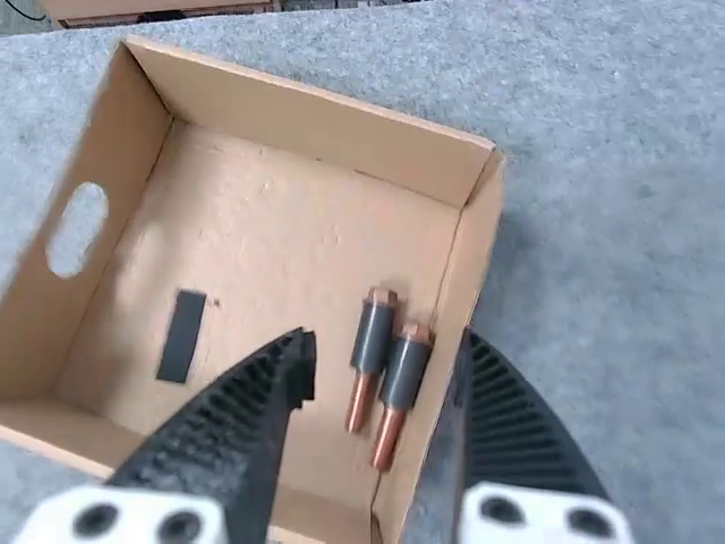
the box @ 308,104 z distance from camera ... 23 cm
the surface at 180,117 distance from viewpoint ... 29 cm
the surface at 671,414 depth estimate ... 27 cm
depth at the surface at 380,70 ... 30 cm
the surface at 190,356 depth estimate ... 27 cm
